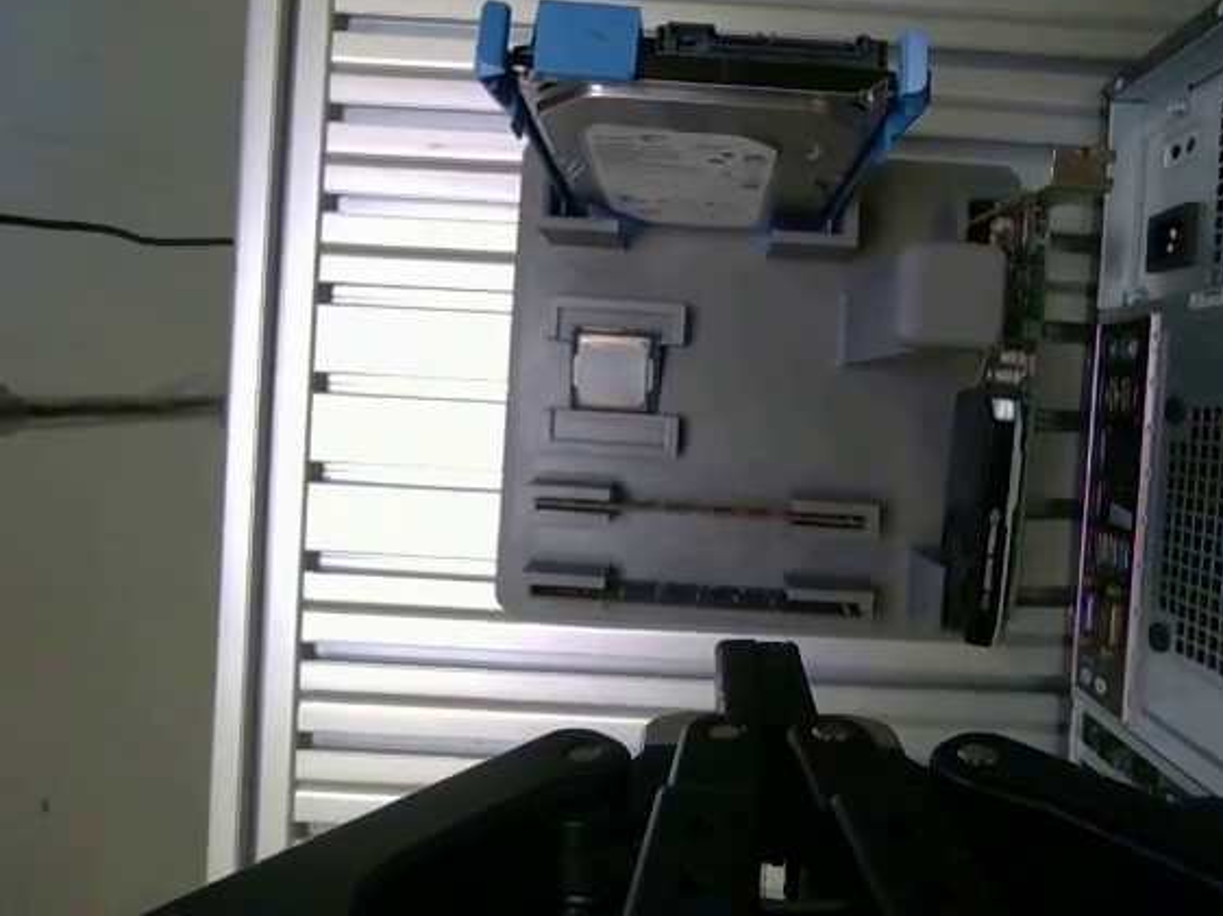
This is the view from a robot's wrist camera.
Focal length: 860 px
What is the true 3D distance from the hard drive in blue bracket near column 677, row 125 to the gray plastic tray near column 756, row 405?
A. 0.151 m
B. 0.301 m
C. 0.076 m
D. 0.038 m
A.
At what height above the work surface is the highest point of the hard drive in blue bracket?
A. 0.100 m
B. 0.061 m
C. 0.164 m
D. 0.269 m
C.
